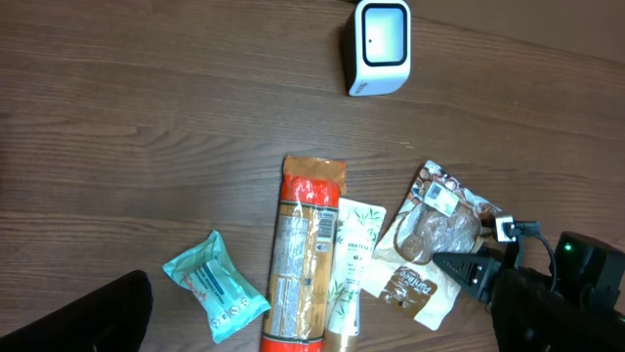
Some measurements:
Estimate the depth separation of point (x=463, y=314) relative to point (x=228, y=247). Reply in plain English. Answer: It's 7.9 cm farther away.
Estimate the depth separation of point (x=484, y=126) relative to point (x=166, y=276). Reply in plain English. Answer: It's 15.4 cm farther away.
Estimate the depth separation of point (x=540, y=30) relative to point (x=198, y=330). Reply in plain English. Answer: It's 21.0 cm farther away.
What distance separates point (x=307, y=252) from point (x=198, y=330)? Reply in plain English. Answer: ~18.1 cm
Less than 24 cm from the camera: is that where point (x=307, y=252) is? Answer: No.
